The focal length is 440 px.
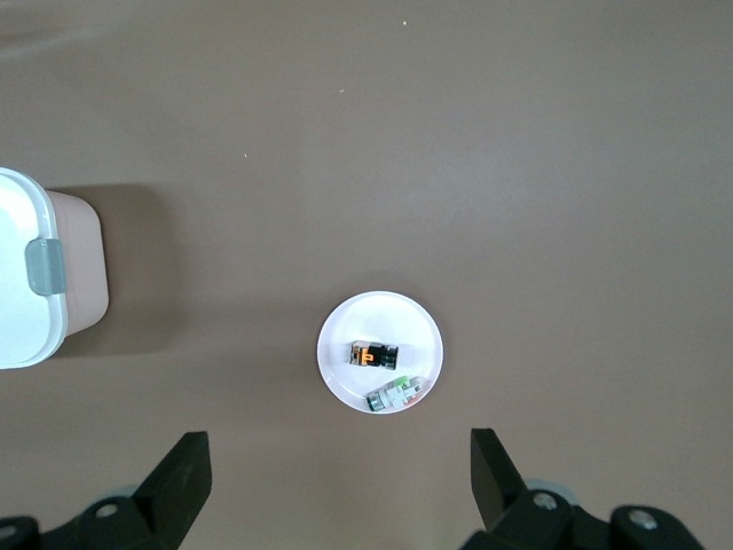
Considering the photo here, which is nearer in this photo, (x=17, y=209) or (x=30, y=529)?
(x=30, y=529)

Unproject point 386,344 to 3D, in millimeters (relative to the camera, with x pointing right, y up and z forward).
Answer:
(26, -101, 664)

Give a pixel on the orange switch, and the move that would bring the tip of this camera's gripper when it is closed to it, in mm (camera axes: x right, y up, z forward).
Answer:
(376, 354), offset (21, -51, 467)

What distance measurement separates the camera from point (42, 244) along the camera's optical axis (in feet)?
1.659

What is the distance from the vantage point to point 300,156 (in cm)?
64.3

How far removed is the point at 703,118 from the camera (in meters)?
0.620

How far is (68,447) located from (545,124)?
0.881 m

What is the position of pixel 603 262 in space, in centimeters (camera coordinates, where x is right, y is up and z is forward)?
(34.2, 2.0, 64.4)

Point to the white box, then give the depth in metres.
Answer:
(21, 332), 0.518 metres

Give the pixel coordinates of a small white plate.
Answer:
(420,335)

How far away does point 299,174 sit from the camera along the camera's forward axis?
25.41 inches

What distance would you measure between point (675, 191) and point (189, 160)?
70.6 centimetres

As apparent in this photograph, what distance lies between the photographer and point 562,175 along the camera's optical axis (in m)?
0.634

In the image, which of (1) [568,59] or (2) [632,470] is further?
(2) [632,470]

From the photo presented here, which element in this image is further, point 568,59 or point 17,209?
point 568,59

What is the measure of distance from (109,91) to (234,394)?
48.6cm

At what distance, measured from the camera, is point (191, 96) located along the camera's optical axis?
639mm

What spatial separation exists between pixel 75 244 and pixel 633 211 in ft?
2.536

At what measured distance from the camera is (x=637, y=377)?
2.161ft

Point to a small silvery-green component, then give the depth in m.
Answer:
(395,397), 0.643 m

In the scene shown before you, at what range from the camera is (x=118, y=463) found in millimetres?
697
